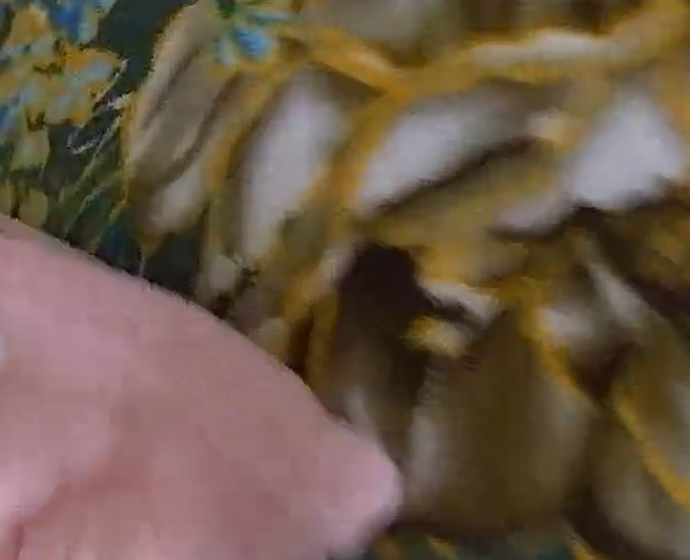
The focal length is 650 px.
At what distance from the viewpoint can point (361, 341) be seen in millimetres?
128

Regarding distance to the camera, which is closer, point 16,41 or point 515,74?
point 515,74

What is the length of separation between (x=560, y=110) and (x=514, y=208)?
21 mm

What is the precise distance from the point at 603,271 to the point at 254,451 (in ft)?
0.257

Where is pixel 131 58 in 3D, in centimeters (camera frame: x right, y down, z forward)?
(-5.0, -5.9, 15.2)

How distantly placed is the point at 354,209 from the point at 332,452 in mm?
48

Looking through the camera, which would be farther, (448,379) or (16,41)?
(16,41)

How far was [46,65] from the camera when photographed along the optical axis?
16.5cm

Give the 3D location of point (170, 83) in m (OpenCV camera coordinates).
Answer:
(-0.039, -0.049, 0.146)

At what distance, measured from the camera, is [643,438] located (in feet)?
0.342

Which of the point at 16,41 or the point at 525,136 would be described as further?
the point at 16,41

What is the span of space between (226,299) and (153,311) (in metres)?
0.016

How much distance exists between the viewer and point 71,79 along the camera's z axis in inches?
6.33

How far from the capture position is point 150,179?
5.90 inches

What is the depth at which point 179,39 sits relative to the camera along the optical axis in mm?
146

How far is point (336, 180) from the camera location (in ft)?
0.427

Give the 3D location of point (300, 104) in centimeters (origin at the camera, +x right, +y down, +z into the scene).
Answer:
(-0.8, -3.7, 13.3)

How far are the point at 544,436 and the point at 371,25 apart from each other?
0.282 feet

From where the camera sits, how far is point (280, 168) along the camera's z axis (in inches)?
5.32

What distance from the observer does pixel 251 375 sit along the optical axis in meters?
0.132

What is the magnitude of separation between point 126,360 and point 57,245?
0.039 metres
